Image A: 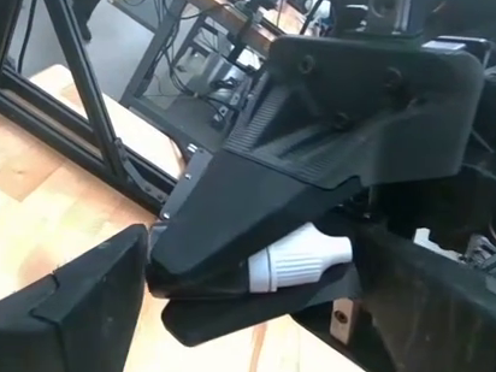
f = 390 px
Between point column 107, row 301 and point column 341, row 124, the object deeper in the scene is point column 341, row 124.
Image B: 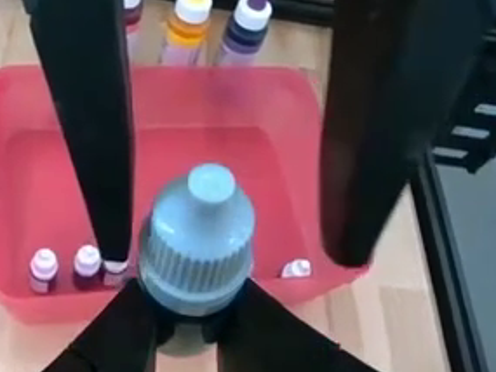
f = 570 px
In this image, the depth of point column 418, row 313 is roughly 47.1 centimeters.
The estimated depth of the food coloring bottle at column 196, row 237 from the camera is 7.7 centimeters.
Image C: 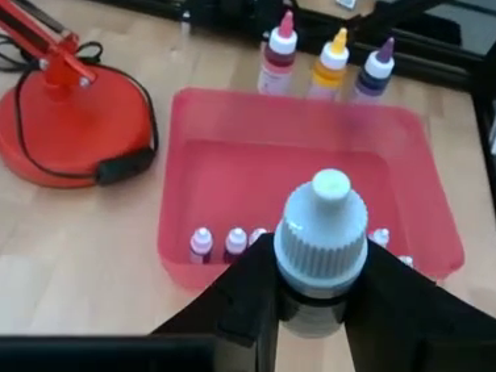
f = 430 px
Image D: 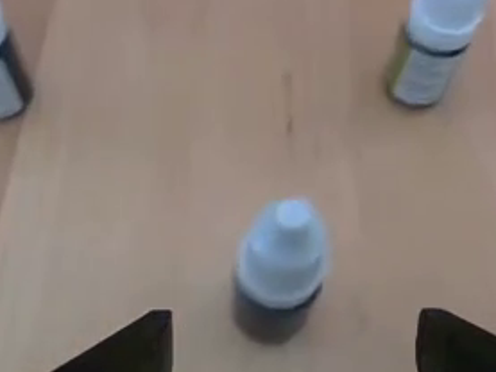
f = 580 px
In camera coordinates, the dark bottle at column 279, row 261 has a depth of 10.6 centimeters.
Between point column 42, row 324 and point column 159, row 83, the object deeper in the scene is point column 159, row 83.
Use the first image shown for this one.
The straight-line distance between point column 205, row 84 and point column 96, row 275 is 277.9 centimeters.
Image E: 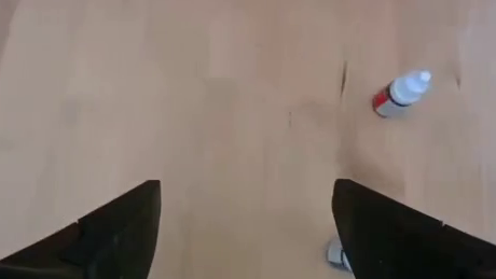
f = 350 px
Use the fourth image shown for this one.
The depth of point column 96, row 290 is 14.0 centimeters.
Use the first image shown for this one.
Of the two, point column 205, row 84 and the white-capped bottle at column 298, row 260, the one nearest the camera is the white-capped bottle at column 298, row 260.
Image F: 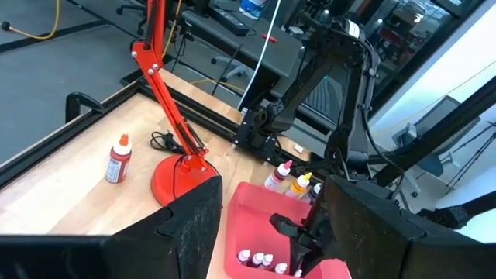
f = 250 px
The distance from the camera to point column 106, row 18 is 249.7 centimeters.
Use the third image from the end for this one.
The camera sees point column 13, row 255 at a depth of 14.4 centimeters.
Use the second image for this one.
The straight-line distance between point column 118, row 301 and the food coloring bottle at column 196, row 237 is 2.1 centimeters.
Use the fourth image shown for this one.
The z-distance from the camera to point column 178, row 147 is 16.2 centimeters.
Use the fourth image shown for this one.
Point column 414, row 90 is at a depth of 16.8 centimeters.
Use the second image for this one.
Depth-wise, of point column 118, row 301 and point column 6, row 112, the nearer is point column 118, row 301.
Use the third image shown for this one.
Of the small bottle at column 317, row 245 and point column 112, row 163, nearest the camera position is the small bottle at column 317, row 245.
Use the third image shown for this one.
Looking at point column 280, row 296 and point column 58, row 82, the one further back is point column 58, row 82.
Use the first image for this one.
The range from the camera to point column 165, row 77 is 248.8 centimeters.
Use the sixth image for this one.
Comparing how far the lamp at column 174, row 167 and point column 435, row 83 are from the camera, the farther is point column 435, row 83.
